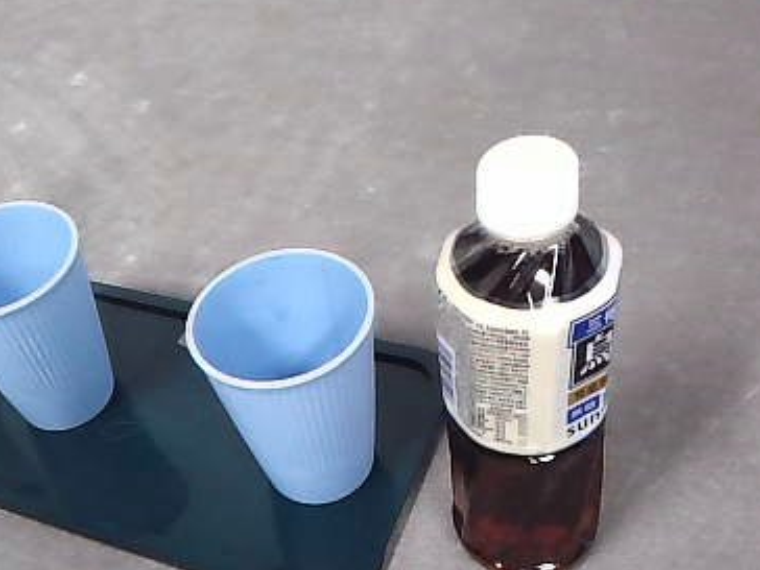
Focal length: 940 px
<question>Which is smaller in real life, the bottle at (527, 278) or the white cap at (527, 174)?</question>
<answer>the white cap</answer>
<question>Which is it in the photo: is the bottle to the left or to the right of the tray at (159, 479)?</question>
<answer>right</answer>
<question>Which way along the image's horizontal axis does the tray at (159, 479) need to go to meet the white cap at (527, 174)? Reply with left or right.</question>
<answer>right</answer>
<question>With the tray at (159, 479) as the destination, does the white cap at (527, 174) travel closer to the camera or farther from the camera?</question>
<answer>farther</answer>
